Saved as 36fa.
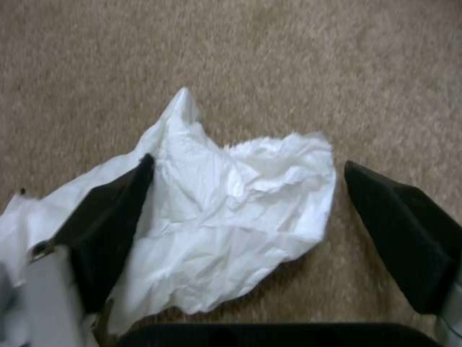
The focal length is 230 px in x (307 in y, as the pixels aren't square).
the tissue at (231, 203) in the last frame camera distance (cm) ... 10.3
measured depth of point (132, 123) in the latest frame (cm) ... 14.0
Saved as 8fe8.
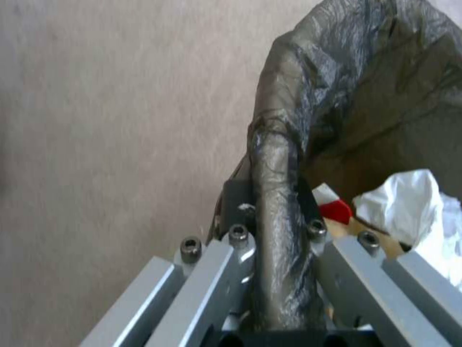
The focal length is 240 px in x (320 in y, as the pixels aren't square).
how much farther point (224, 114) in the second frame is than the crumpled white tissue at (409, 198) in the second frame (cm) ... 24.4
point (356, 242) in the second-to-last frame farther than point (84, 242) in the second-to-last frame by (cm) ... 5.1
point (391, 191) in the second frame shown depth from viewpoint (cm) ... 21.3
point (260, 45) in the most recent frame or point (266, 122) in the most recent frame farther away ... point (260, 45) in the most recent frame
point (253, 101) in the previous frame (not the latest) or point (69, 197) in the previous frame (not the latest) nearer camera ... point (69, 197) in the previous frame (not the latest)
